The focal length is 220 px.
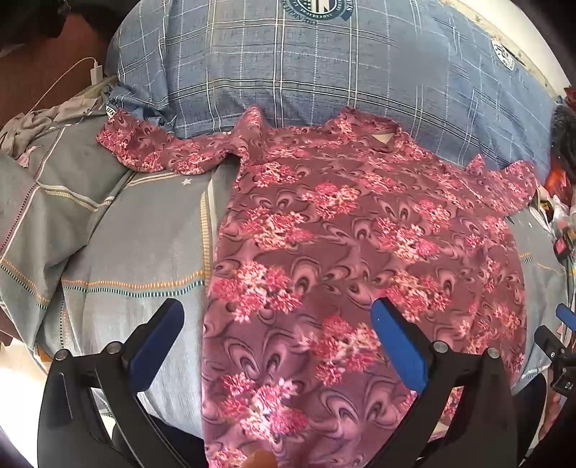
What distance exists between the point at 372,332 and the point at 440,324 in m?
0.07

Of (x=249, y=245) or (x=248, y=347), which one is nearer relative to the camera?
(x=248, y=347)

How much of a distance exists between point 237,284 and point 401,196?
0.746ft

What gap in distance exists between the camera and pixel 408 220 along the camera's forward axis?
0.23 m

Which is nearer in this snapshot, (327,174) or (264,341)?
(264,341)

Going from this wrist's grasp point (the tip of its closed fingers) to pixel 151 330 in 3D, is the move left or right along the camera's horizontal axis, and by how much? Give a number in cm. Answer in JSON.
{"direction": "left", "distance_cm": 5.1}

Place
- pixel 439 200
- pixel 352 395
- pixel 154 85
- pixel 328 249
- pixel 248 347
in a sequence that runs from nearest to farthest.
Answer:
pixel 352 395 → pixel 248 347 → pixel 328 249 → pixel 439 200 → pixel 154 85

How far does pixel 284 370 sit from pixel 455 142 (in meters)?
0.57

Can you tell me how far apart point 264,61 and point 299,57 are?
7.0 centimetres

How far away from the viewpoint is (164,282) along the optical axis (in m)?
0.19

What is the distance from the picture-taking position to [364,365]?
0.437ft

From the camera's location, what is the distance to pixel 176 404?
0.431 feet

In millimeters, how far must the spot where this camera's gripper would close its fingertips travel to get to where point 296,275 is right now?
54

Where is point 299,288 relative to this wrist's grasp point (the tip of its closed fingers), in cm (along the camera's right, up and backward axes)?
(1.6, -0.7, -4.5)

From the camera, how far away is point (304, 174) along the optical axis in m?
0.28

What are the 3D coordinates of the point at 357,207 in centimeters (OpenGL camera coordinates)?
(8.9, 3.3, -24.0)

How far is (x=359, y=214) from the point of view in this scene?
233 mm

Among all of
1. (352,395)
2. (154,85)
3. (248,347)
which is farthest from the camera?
(154,85)

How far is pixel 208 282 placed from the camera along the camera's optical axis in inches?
7.33

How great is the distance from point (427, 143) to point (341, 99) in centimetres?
22.3

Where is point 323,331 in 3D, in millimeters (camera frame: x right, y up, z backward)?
(33, -71, -153)

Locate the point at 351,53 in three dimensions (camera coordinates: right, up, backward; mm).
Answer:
(146, 368, -315)

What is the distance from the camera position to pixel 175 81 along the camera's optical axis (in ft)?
1.19

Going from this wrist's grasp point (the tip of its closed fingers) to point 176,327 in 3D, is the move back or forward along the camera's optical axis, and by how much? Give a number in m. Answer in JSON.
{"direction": "back", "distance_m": 0.040}

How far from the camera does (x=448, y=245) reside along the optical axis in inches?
7.92

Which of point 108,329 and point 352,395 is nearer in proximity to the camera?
point 352,395

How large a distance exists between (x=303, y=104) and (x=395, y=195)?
0.900 ft
